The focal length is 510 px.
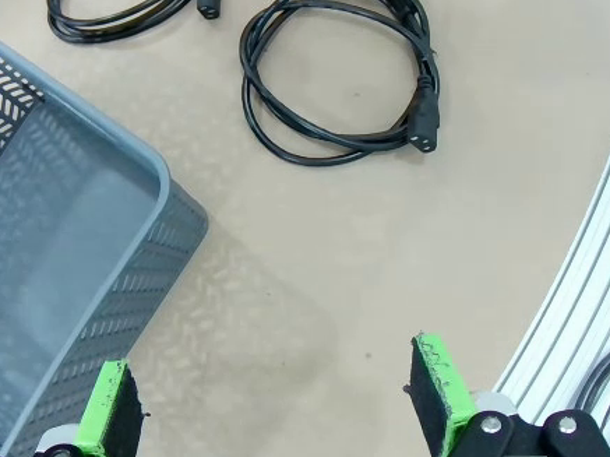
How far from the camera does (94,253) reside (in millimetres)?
379

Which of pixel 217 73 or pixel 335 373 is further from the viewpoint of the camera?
pixel 217 73

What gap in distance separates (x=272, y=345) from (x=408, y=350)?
9.9 centimetres

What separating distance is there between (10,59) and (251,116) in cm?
18.3

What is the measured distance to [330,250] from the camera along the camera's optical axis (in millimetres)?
371

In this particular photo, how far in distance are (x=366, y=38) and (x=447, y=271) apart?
19.5 centimetres

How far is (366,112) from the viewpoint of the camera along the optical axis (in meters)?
0.381

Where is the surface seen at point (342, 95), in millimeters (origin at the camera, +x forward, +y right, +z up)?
(384, 30, 103)

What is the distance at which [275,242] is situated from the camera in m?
0.374

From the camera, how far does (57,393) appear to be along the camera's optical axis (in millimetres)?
266

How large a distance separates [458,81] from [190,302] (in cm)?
27.1

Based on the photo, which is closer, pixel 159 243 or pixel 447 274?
pixel 159 243

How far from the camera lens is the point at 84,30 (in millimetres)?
397

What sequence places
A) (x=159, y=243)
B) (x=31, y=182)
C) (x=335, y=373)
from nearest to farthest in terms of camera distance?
1. (x=159, y=243)
2. (x=335, y=373)
3. (x=31, y=182)

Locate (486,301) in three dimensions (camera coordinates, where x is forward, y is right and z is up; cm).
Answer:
(36.0, 13.6, -5.5)

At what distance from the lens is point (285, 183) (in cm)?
37.9

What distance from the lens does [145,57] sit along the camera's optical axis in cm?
40.0

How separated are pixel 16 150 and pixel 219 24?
0.212m

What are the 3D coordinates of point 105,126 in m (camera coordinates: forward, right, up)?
(0.261, -0.110, 0.056)

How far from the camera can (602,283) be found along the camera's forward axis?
19.36 inches

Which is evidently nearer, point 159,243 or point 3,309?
point 159,243

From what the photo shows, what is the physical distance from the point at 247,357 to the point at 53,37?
1.109 ft

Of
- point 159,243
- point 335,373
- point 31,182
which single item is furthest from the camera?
point 31,182
